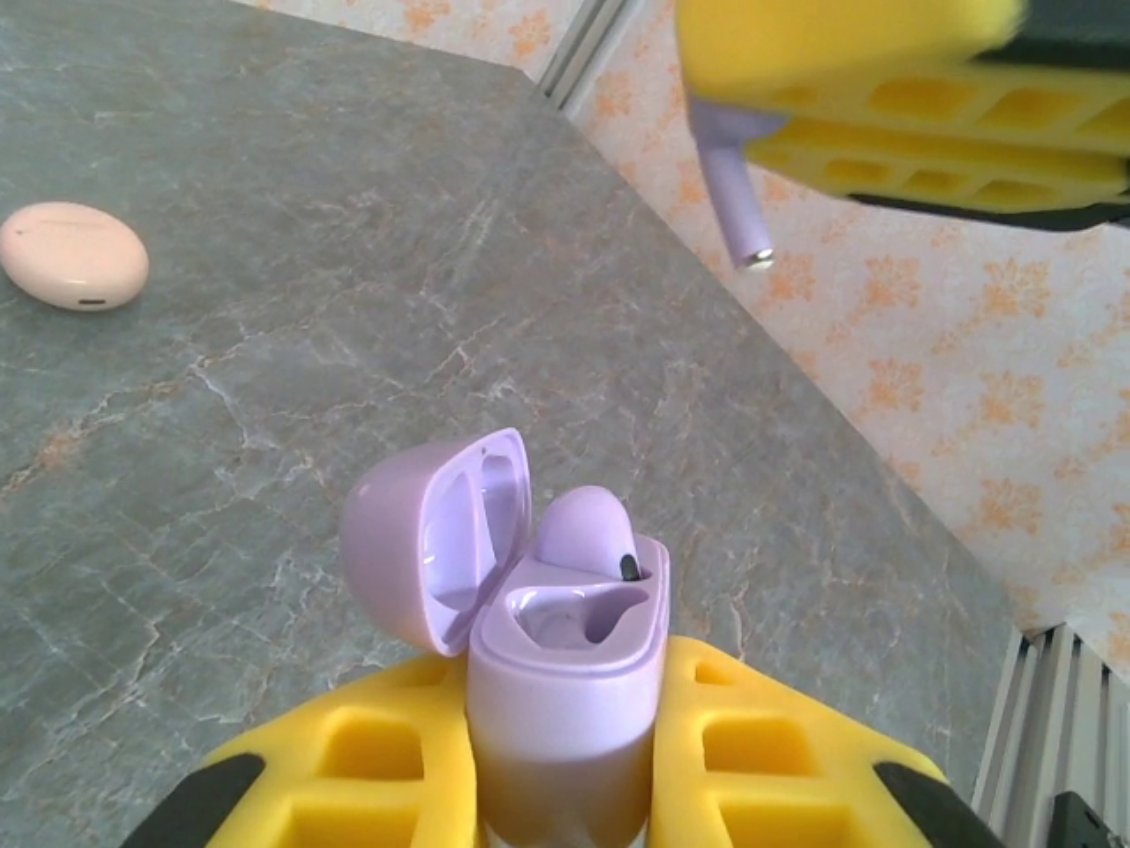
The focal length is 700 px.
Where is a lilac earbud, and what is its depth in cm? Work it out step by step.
Location: (587, 534)
Opposite edges: (543, 518), (633, 539)
Apparent size = sqrt((633 - 543)^2 + (539 - 518)^2) = 92 px
True size: about 1.2 cm
Distance from the camera = focal length * true size / apparent size = 700 * 1.2 / 92 = 9.1 cm
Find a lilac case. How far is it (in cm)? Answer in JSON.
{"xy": [558, 628], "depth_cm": 7.8}
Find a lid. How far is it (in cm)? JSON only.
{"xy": [436, 520], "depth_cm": 7.6}
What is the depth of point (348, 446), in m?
0.30
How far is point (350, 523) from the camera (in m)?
0.07
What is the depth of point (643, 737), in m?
0.07
